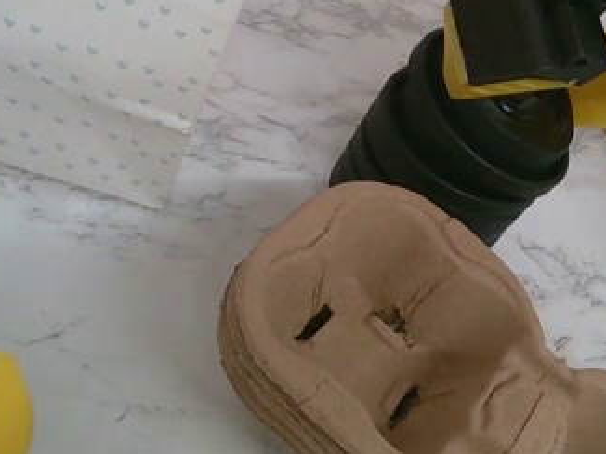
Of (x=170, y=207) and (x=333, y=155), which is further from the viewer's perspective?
(x=333, y=155)

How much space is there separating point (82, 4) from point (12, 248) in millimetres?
103

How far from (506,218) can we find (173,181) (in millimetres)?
152

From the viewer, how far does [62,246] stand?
30.2 cm

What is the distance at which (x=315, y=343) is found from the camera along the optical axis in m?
0.282

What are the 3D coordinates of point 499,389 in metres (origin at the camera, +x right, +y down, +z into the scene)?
(0.068, 0.056, 0.249)

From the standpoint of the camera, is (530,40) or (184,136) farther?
(184,136)

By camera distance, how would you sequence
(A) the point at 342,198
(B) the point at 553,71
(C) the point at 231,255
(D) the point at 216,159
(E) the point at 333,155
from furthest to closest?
(E) the point at 333,155 → (D) the point at 216,159 → (C) the point at 231,255 → (A) the point at 342,198 → (B) the point at 553,71

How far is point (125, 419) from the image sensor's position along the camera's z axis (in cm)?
27.2

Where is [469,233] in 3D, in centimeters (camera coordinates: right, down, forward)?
(6.6, 0.2, 28.5)

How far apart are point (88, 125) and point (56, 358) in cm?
8.7

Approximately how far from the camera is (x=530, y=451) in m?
0.238

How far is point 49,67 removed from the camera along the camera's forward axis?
0.875ft

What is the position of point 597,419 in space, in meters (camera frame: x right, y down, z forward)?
(0.112, 0.073, 0.271)

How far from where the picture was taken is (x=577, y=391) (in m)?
0.265

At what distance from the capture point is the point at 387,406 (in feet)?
0.910

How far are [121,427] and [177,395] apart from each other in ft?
0.075

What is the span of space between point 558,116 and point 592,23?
7.8 cm

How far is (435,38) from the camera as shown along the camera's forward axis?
0.311m

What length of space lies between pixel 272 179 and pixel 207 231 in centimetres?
4.8

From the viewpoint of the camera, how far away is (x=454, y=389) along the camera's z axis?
26.8cm

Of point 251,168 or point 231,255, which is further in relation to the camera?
point 251,168

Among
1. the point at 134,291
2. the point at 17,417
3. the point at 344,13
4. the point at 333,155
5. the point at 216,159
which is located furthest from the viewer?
the point at 344,13
